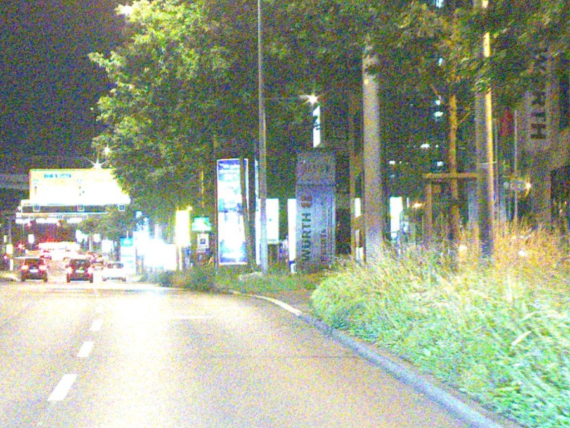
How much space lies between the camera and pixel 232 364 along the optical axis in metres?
23.3

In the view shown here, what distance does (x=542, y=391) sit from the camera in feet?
47.9

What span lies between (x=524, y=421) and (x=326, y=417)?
224 cm

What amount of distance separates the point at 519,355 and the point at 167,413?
9.39 feet

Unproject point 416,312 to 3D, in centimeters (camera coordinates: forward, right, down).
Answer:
(2377, 143, 107)

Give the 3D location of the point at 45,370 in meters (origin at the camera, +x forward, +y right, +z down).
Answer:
(21.78, -2.41, 1.56)

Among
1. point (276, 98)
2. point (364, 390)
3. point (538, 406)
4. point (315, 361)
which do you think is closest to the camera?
point (538, 406)

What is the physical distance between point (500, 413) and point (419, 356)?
5785 millimetres

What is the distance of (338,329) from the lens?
30.4 metres

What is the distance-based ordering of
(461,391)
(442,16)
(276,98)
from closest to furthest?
(461,391)
(442,16)
(276,98)

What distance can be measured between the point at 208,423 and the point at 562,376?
109 inches

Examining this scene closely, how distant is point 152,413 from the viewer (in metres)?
17.3

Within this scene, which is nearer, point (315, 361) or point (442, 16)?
point (315, 361)

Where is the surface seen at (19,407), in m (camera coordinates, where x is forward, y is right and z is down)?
(17.62, -2.16, 1.56)

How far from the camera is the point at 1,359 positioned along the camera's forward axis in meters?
23.9

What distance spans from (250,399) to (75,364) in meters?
4.57

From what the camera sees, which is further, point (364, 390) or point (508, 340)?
point (364, 390)

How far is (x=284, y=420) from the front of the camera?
1670 centimetres

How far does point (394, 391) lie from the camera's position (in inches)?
772

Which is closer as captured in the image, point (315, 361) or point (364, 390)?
point (364, 390)

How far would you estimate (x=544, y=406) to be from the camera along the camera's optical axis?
14.7 m

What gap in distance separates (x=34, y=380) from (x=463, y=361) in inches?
176

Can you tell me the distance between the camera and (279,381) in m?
20.9
